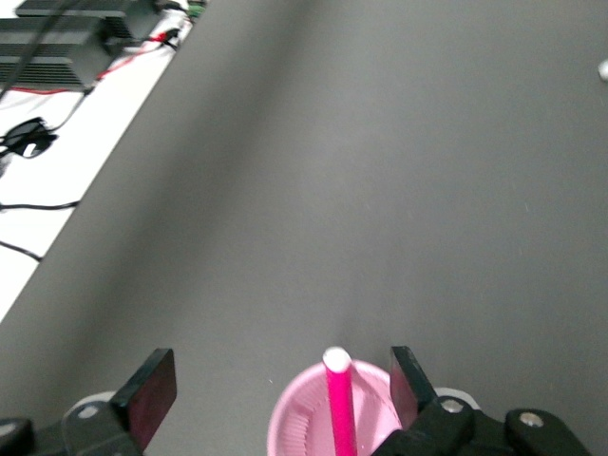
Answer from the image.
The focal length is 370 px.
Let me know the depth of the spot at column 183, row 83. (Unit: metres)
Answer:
roughly 0.561 m
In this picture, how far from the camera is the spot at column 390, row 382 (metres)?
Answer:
roughly 0.149 m
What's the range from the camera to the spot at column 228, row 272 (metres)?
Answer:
roughly 0.382 m
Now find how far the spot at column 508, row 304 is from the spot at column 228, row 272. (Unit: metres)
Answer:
roughly 0.266 m
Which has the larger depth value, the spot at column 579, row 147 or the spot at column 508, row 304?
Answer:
the spot at column 579, row 147
